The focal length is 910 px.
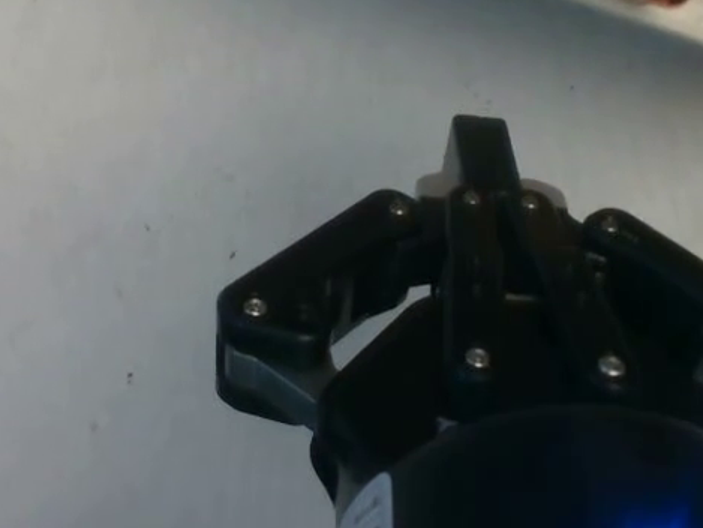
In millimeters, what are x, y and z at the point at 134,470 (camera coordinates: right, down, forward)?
(-108, 102, 451)

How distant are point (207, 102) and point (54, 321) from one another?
0.415ft

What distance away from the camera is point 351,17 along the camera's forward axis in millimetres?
378

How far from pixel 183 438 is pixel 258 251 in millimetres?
105

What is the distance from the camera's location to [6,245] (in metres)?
0.411

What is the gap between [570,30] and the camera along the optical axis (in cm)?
37.9

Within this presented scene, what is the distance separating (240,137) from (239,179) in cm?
1.8

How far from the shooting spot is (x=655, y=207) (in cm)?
40.4

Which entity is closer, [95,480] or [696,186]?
[696,186]

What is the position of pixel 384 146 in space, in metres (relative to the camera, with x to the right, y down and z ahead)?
(0.014, -0.051, 0.396)

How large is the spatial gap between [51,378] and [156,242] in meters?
0.087

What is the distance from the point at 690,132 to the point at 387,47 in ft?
0.441

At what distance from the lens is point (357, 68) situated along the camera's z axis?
38.4 cm

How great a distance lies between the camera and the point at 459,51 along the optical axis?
0.382 meters

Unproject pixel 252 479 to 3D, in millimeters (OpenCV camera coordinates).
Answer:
(-49, 107, 452)

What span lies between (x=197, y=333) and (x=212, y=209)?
0.201 feet

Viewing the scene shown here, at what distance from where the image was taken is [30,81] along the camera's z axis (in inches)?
15.23

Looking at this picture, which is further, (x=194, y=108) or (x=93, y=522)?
(x=93, y=522)

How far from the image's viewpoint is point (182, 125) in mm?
393

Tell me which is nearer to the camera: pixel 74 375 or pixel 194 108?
pixel 194 108

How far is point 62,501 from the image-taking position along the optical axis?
0.457 meters
